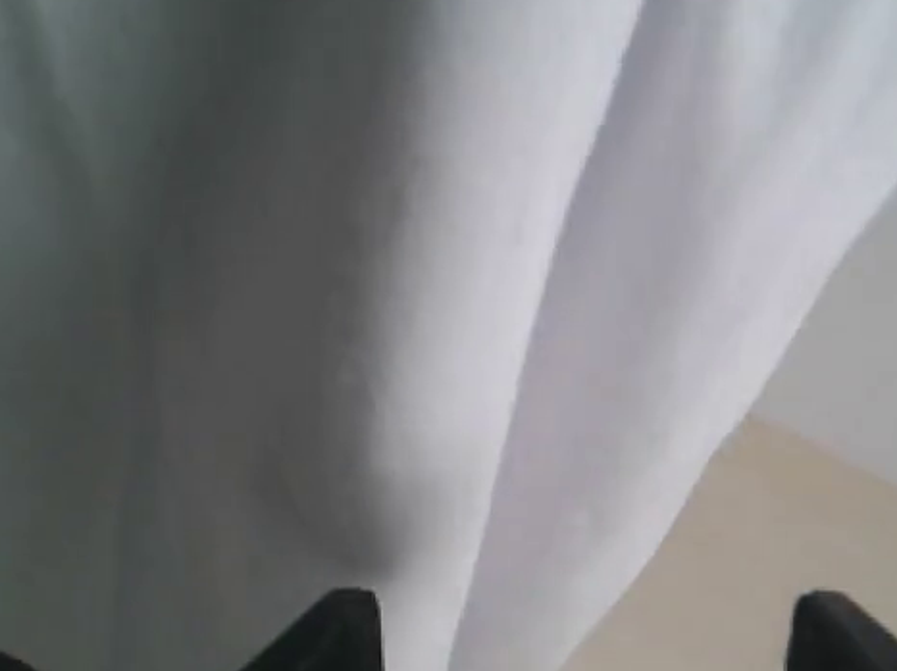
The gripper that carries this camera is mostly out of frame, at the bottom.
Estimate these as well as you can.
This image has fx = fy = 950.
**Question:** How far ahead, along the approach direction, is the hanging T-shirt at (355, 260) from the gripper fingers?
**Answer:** 17 mm

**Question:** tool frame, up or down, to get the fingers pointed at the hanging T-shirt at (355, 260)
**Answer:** up

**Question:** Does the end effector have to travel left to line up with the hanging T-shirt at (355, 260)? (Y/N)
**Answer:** Y

